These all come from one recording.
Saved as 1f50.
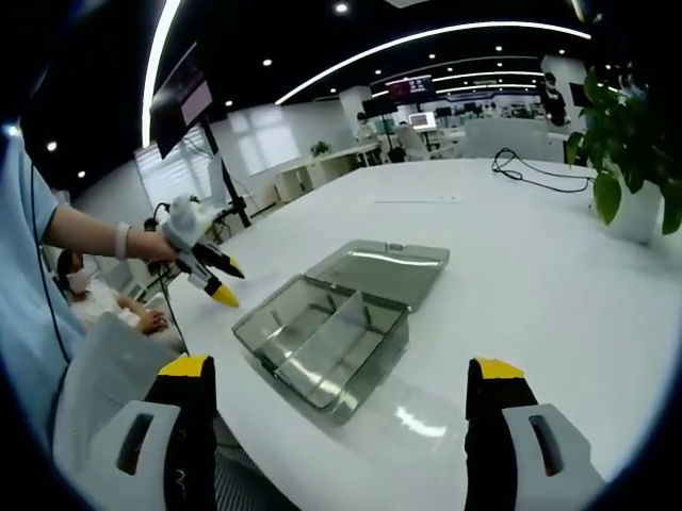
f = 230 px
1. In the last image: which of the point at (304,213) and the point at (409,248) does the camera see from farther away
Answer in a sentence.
The point at (304,213) is the more distant one.
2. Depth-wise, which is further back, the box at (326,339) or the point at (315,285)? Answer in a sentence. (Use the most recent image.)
The point at (315,285) lies farther out.
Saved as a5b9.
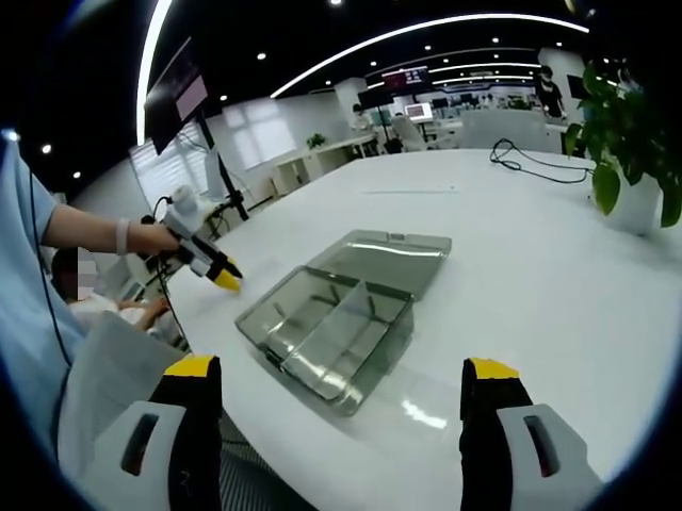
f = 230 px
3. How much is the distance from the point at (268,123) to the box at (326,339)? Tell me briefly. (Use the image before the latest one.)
5.82 meters or so.
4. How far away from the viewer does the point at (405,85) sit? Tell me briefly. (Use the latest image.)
1.97 meters.
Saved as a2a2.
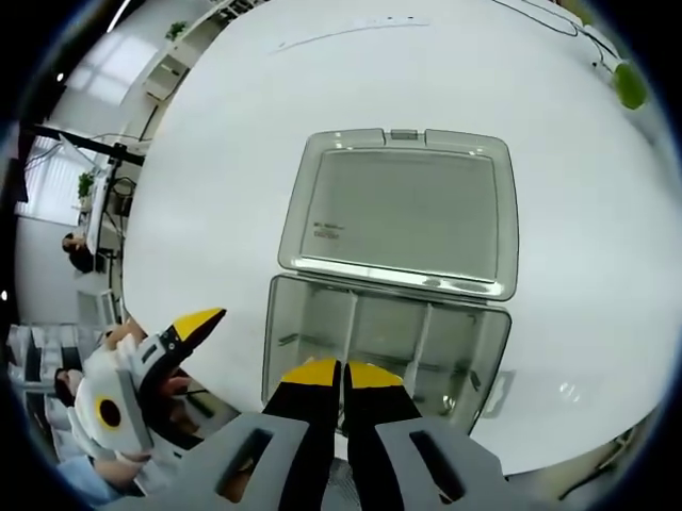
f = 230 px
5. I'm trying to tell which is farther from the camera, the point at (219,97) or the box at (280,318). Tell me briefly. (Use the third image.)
The point at (219,97), by depth.
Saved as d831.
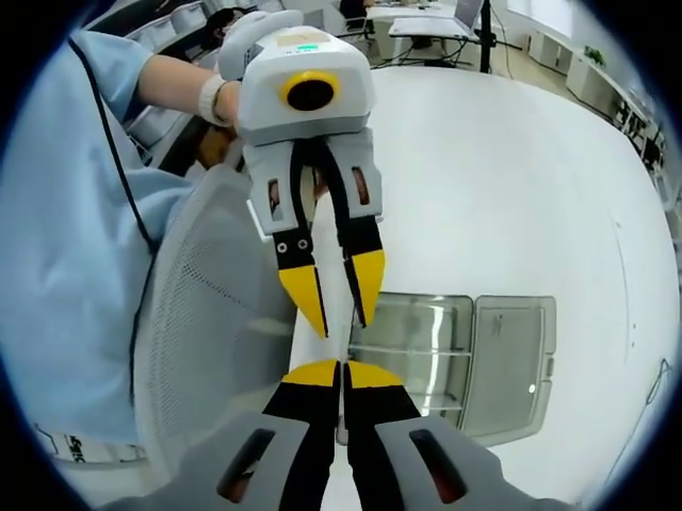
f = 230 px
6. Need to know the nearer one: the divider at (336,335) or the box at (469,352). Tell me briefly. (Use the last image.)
The box.
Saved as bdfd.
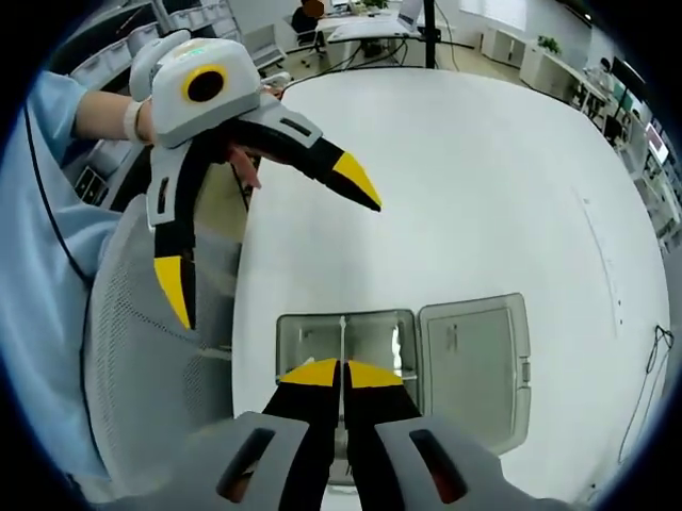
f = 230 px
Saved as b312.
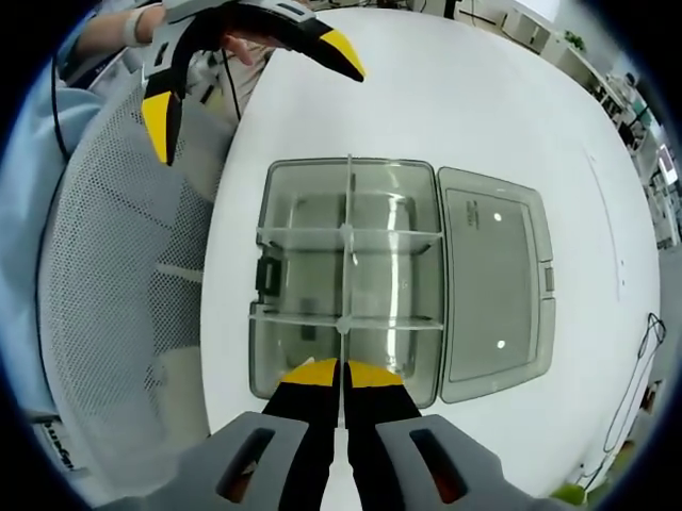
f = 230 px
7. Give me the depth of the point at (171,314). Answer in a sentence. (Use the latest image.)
The point at (171,314) sits about 0.19 meters away.
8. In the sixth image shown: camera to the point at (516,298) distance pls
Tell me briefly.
0.14 meters, roughly.
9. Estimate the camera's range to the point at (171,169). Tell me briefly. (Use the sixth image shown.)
0.17 meters from the camera.
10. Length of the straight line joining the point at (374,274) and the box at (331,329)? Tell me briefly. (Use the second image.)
Straight line: 0.09 meters.
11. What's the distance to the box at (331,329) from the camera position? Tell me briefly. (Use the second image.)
Roughly 0.20 meters.
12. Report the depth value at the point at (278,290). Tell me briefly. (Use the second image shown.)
0.27 meters from the camera.
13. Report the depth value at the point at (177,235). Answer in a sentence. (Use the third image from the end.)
It's roughly 0.19 meters from the lens.
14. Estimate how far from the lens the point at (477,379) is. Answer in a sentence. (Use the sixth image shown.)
I'd say 0.12 meters.
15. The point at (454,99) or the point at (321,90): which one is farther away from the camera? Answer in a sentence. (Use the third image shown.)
That's the point at (321,90).
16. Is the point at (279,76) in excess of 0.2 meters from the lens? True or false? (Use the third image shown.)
true
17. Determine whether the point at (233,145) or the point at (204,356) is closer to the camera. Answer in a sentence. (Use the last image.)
It looks like the point at (204,356) is nearer.
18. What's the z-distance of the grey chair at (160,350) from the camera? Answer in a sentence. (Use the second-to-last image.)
That's 0.19 meters.
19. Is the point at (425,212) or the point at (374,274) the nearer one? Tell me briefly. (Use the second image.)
Should be the point at (374,274).
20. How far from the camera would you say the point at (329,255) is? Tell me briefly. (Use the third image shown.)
Around 0.16 meters.
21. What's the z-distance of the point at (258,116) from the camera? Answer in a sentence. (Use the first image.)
That's 4.36 meters.
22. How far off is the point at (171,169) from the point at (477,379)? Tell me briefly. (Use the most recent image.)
~0.33 meters
